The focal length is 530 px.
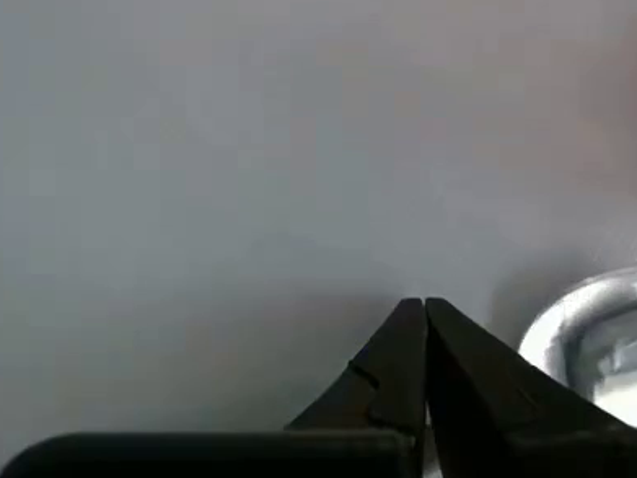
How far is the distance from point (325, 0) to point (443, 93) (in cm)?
3.0

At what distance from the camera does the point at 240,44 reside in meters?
0.10

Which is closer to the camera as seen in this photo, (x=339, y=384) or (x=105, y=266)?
(x=339, y=384)

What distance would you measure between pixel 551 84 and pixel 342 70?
0.04 metres

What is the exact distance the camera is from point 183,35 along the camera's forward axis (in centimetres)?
10.3

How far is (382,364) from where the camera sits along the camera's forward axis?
7.5 cm

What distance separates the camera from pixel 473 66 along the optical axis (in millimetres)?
107

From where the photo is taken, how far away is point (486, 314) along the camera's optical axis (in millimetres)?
99

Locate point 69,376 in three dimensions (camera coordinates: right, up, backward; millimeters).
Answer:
(-40, -22, -93)

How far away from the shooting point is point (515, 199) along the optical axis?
0.341 ft

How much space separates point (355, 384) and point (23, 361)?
0.06m

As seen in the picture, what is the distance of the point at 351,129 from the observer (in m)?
0.10

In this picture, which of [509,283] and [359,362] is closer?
[359,362]

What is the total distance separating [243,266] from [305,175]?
2.0cm

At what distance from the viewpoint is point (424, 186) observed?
102 mm

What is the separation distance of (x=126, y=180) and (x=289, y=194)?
0.03m

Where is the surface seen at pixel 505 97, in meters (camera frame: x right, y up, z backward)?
(0.039, 0.030, -0.106)

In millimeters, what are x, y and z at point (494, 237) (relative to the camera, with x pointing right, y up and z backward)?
(35, 0, -102)

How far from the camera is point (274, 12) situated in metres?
0.10

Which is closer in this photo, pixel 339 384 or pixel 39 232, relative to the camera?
pixel 339 384
